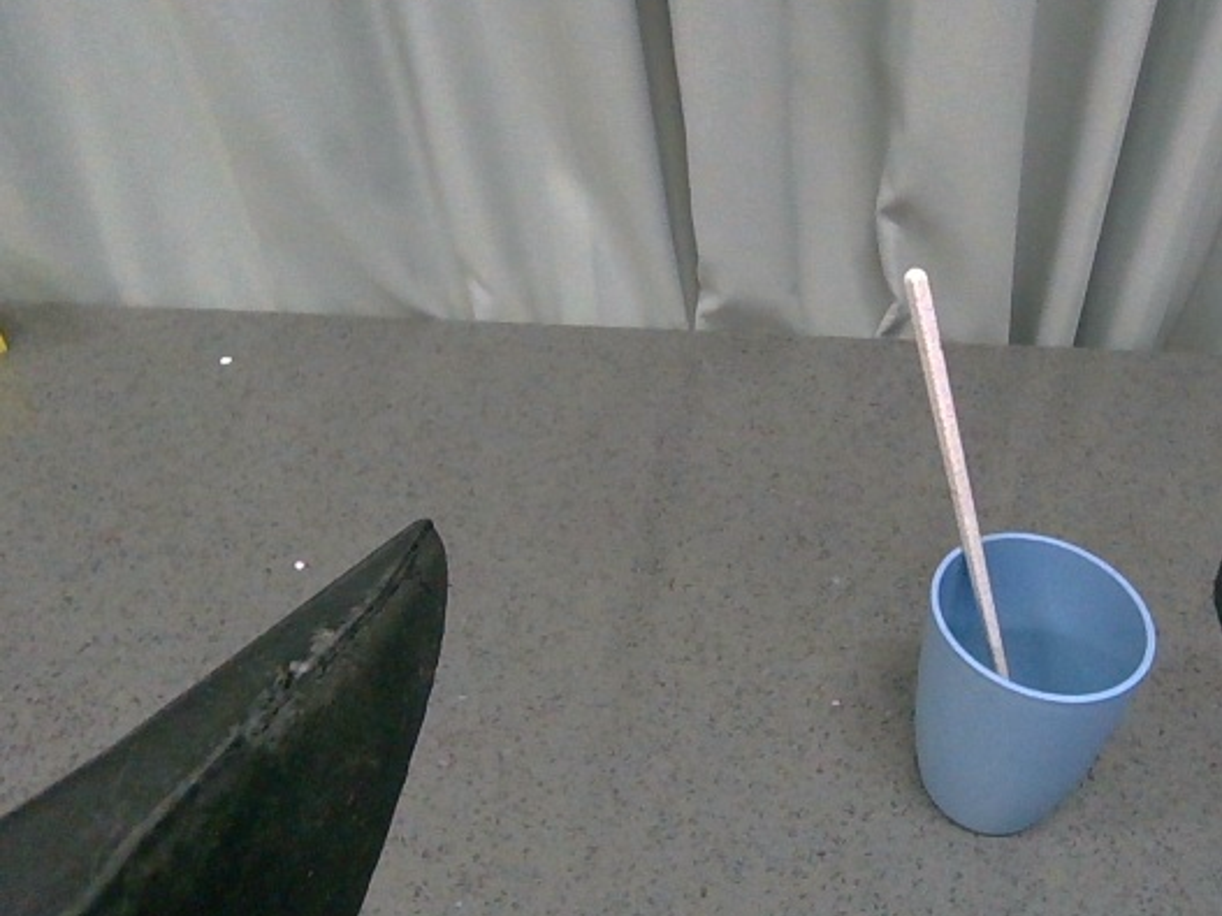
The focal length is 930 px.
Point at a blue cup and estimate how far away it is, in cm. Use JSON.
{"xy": [1016, 731], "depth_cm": 31.9}
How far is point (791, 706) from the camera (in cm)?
41.8
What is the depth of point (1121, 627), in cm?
34.7
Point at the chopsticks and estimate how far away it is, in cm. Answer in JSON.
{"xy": [951, 458], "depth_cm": 31.5}
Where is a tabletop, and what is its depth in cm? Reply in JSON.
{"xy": [578, 467], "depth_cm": 55.5}
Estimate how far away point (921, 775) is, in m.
0.389
